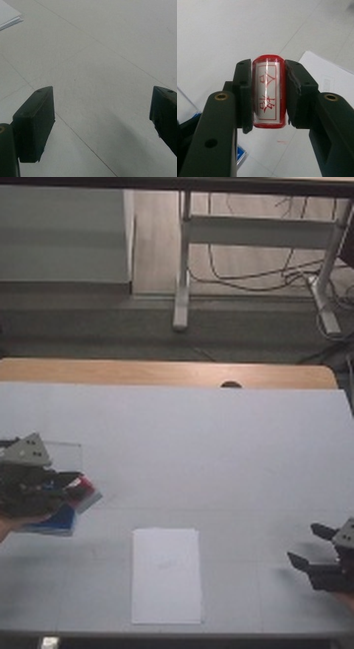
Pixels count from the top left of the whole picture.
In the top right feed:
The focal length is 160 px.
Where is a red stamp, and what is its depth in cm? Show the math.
Position in the image: (268, 95)
Edges: (269, 55), (269, 127)
Size in pixels = 127 − 55 = 72 px
Physical size ≈ 4.7 cm
Depth = focal length × physical size / size in pixels = 160 × 4.7 / 72 = 10.4 cm
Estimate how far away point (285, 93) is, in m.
0.104
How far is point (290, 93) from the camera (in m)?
0.097
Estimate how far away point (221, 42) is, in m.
0.295
